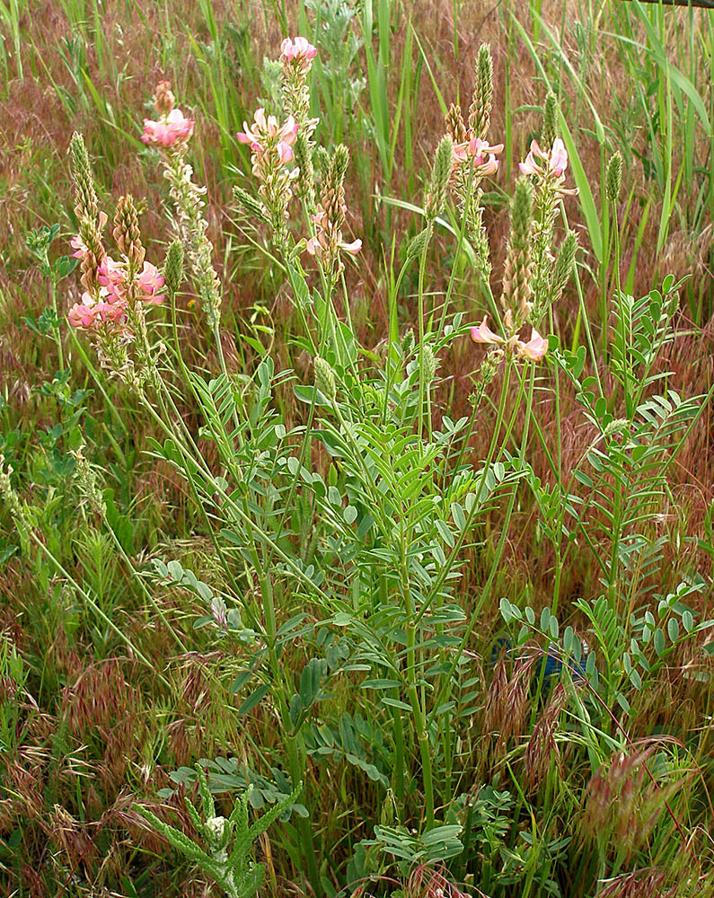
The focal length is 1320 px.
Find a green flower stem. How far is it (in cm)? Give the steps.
Position in the image: (414, 697)
Edge pixels: (403, 535), (430, 826)
Size in the image = √((430 - 403)² + (826 - 535)²) = 292 px
True size ≈ 18.3 cm
Depth = focal length × true size / size in the image = 1320 × 18.3 / 292 = 82.7 cm
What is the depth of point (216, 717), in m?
0.905
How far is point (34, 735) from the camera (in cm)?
98.4
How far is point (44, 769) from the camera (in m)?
0.958
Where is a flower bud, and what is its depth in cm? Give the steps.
Position in the image: (519, 256)
Edge pixels: (514, 331), (523, 177)
Size in the image = √((523 - 514)² + (331 - 177)²) = 154 px
True size ≈ 8.3 cm
Depth = focal length × true size / size in the image = 1320 × 8.3 / 154 = 71.1 cm
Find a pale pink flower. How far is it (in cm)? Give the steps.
Position in the image: (513, 342)
Edge pixels: (471, 330), (547, 350)
Size in the image = √((547 - 471)² + (350 - 330)²) = 79 px
True size ≈ 4.4 cm
Depth = focal length × true size / size in the image = 1320 × 4.4 / 79 = 73.5 cm
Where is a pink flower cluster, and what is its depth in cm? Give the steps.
Position in the image: (115, 294)
Edge pixels: (69, 317), (158, 272)
Size in the image = √((158 - 69)² + (317 - 272)²) = 100 px
True size ≈ 5.9 cm
Depth = focal length × true size / size in the image = 1320 × 5.9 / 100 = 77.9 cm
